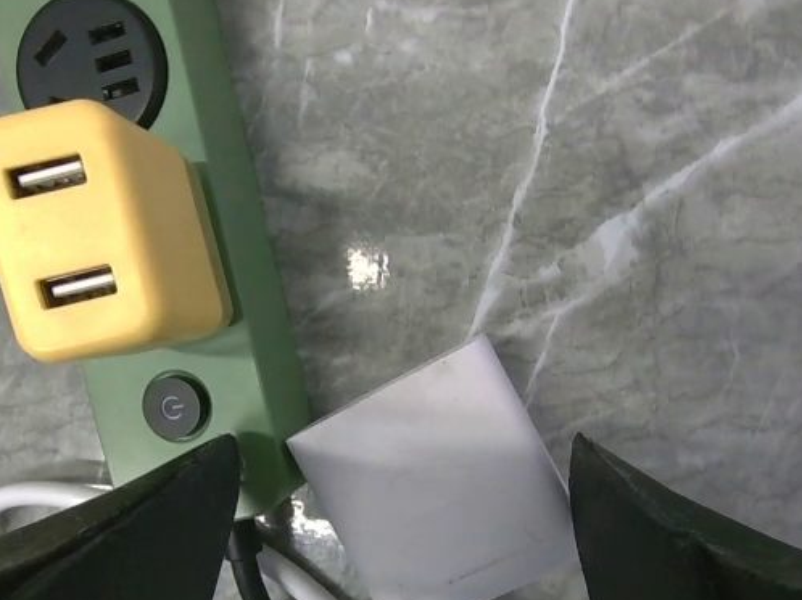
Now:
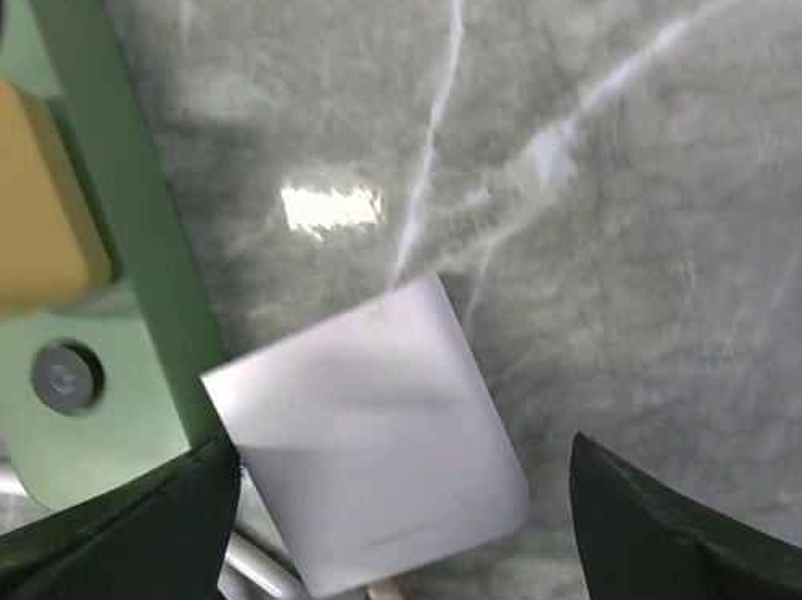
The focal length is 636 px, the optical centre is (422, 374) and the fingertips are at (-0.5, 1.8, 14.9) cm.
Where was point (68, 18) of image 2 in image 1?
[213, 96]
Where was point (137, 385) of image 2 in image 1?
[238, 417]
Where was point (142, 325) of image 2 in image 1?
[251, 364]
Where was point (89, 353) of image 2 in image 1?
[199, 385]
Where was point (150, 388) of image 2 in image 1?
[250, 421]
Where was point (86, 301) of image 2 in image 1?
[208, 339]
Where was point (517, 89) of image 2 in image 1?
[591, 183]
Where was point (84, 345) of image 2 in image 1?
[195, 377]
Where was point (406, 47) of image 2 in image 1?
[496, 140]
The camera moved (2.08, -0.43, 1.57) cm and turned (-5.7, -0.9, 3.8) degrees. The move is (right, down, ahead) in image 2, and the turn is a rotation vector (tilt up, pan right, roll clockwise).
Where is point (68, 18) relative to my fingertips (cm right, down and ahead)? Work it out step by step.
In image 1: (213, 96)
Lens distortion: small
Corrected for the turn = (213, 96) rotated by (5.7, 0.9, -3.8) degrees = (193, 34)
Shift in x = 193 − 68 = 125 px
Pixels from centre = 193 − 422 = -229 px
Depth = (focal length × move right − pixels from centre × move ahead) ÷ shift = (636 × 2.08 − (-229) × 1.57) ÷ 125 = (1322.88 − (-359.53)) ÷ 125 = 1682.41 ÷ 125 = 13.5 cm
Right of the camera ≈ -7.7 cm
Down from the camera ≈ -7.7 cm
Offset = (right, down, depth) − fingertips = (-7.7, -7.7, 13.5) − (-0.5, 1.8, 14.9) = (-7.2, -9.5, -1.4) cm
Between the fingers? no
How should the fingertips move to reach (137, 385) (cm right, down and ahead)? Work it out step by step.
In image 1: (238, 417)
Lens distortion: small
Corrected for the turn = (238, 417) rotated by (5.7, 0.9, -3.8) degrees = (250, 365)
Shift in x = 250 − 137 = 113 px
Pixels from centre = 250 − 422 = -172 px
Depth = (focal length × move right − pixels from centre × move ahead) ÷ shift = (636 × 2.08 − (-172) × 1.57) ÷ 113 = (1322.88 − (-270.04)) ÷ 113 = 1592.92 ÷ 113 = 14.1 cm
Right of the camera = (x − centre x) × depth ÷ focal length = (137 − 422) × 14.1 ÷ 636 = -6.3 cm
Down from the camera = (y − centre y) × depth ÷ focal length = (385 − 374) × 14.1 ÷ 636 = 0.2 cm
Offset = (right, down, depth) − fingertips = (-6.3, 0.2, 14.1) − (-0.5, 1.8, 14.9) = (-5.8, -1.6, -0.8) cm
Between the fingers? no
